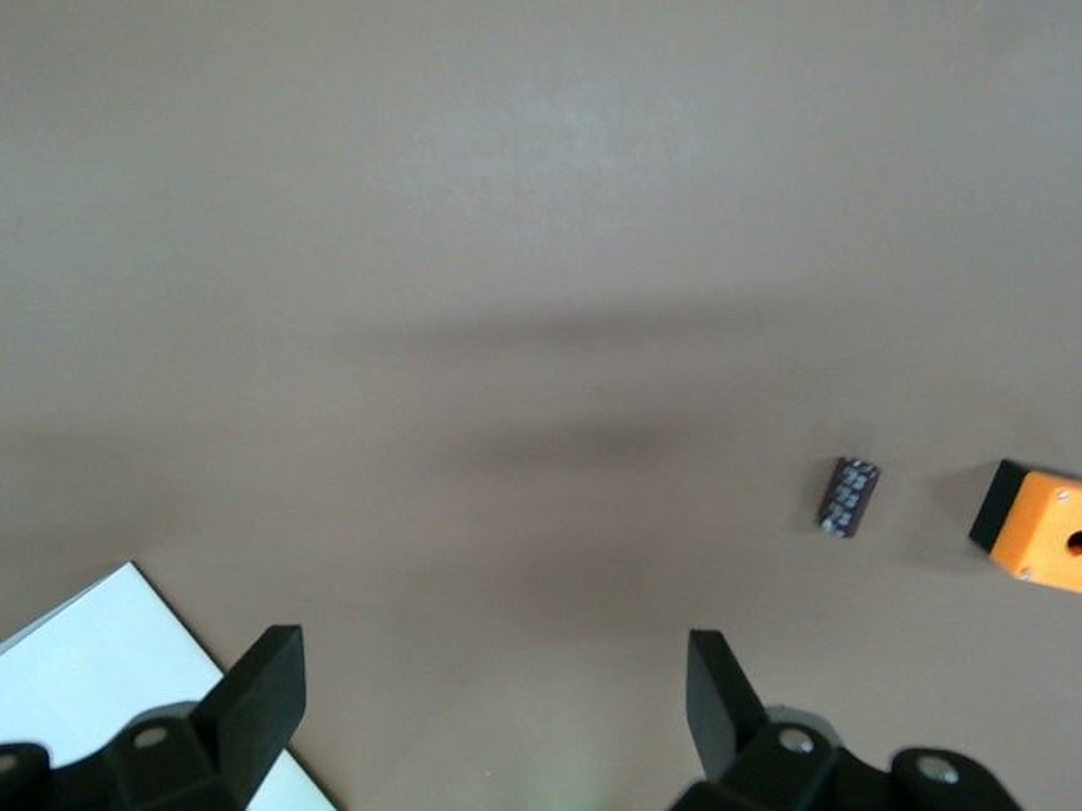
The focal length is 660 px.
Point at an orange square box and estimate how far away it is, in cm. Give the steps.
Location: (1035, 527)
Opposite edges: (1021, 578), (1048, 471)
Apparent size = sqrt((1048 - 1021)^2 + (578 - 471)^2) = 110 px
Real size: about 8.4 cm
Depth = focal length * real size / apparent size = 660 * 8.4 / 110 = 50.4 cm
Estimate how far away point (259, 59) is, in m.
0.48
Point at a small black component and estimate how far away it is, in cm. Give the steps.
Location: (851, 497)
Opposite edges: (831, 535), (861, 460)
Apparent size = sqrt((861 - 831)^2 + (535 - 460)^2) = 81 px
Real size: about 6.7 cm
Depth = focal length * real size / apparent size = 660 * 6.7 / 81 = 54.6 cm
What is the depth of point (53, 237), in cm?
52.0
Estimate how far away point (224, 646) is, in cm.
62.1
